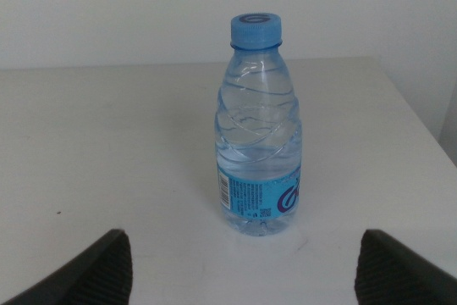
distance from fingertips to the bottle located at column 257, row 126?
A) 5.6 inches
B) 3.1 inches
A) 5.6 inches

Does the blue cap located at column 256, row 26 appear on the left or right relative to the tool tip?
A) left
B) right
B) right

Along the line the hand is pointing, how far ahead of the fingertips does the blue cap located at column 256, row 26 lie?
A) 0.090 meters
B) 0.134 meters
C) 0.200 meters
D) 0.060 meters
B) 0.134 meters

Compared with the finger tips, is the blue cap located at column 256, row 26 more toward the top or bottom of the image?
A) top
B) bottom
A) top

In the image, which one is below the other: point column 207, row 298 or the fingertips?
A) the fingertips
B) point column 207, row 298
B) point column 207, row 298

